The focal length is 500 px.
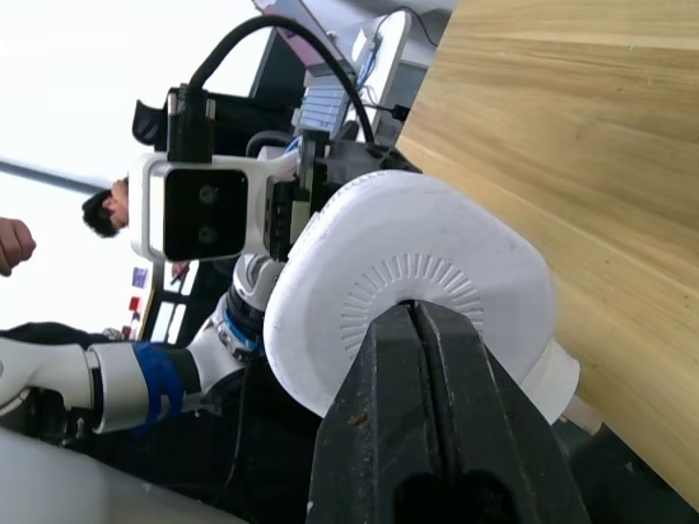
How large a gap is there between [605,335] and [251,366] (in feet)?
0.895

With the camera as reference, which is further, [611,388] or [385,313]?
[611,388]

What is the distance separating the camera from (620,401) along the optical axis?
1.106 feet

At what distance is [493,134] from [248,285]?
0.335 metres

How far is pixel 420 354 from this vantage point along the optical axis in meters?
0.075

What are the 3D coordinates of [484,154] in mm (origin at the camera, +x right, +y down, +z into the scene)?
(148, -118, 540)

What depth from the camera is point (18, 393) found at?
321 mm

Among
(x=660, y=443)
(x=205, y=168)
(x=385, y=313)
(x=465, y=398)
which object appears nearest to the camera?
(x=465, y=398)

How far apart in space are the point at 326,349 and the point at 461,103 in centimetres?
56.1

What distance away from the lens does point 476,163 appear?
1.802 ft

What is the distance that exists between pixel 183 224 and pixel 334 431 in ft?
0.532

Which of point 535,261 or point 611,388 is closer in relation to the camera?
point 535,261

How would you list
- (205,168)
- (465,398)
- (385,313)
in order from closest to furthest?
(465,398) → (385,313) → (205,168)

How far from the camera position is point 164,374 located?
0.384 meters

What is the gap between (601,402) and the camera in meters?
0.349

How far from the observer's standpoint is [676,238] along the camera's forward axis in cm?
32.6

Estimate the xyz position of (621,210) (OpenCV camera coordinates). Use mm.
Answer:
(208, -39, 370)

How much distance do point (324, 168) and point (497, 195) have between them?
13.13 inches

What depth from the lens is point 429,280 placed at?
10.4 cm

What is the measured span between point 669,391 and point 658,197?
0.444 ft

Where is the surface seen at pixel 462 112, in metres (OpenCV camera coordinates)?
(0.138, -0.181, 0.599)

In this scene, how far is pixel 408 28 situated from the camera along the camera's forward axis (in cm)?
87.8
